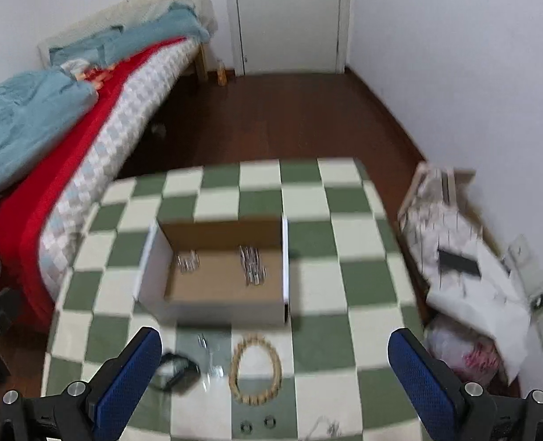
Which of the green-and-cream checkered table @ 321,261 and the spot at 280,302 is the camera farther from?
The green-and-cream checkered table @ 321,261 is further away.
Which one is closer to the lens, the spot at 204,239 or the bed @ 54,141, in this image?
The nearer one is the spot at 204,239.
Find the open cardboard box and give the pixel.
223,278
